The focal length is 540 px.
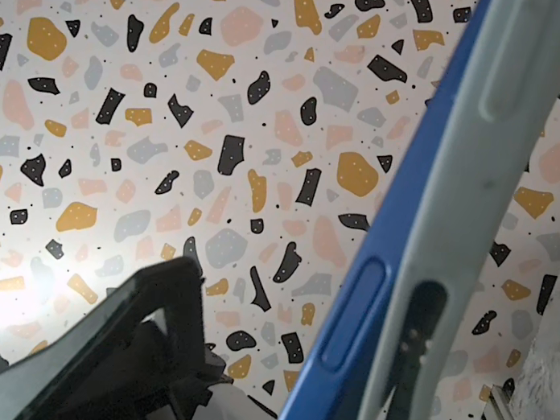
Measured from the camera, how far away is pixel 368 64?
2.524 ft

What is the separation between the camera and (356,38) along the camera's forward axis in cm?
77.1

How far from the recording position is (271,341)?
32.52 inches

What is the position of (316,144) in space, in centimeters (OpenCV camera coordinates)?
(5.8, -9.1, 79.5)

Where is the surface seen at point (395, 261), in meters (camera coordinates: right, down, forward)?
(0.016, 0.007, 0.075)

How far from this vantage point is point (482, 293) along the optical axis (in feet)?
2.468

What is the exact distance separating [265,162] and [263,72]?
0.408ft

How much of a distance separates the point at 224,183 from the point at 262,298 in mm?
167

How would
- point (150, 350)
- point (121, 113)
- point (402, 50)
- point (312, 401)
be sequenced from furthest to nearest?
point (121, 113) > point (402, 50) > point (150, 350) > point (312, 401)

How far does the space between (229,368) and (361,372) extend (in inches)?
31.03

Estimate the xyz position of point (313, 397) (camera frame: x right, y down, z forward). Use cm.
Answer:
(0.6, 2.6, 8.4)

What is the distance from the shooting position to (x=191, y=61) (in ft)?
2.721

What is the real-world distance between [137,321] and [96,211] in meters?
0.767

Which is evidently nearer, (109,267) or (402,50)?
(402,50)

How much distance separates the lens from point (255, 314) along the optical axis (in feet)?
2.718

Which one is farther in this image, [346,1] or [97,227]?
[97,227]

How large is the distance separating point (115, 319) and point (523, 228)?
0.708 m

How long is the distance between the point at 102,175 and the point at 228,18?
287 mm

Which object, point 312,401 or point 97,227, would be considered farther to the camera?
point 97,227

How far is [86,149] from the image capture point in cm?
87.0

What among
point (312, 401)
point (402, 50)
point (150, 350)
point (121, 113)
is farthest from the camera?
point (121, 113)

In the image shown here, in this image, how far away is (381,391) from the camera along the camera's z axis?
0.075m

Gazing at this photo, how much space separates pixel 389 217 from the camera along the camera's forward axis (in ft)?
0.252
